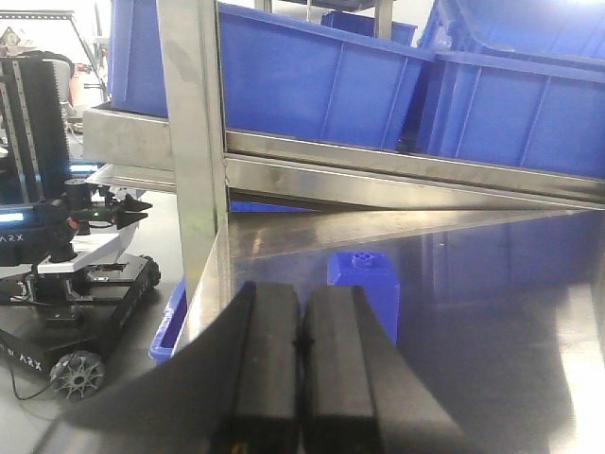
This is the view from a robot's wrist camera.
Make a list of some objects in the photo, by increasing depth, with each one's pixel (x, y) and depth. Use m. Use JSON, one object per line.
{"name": "blue box", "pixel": [373, 271], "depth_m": 0.315}
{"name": "blue box", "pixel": [235, 206], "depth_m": 0.642}
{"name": "large blue plastic bin", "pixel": [135, 71], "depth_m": 0.655}
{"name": "large blue plastic bin", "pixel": [478, 107], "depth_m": 0.659}
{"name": "blue box", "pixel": [298, 78], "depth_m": 0.684}
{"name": "large blue plastic bin", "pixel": [548, 31], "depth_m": 0.861}
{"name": "blue box", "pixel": [163, 344], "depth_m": 0.872}
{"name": "black mobile robot", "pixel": [69, 291], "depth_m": 1.784}

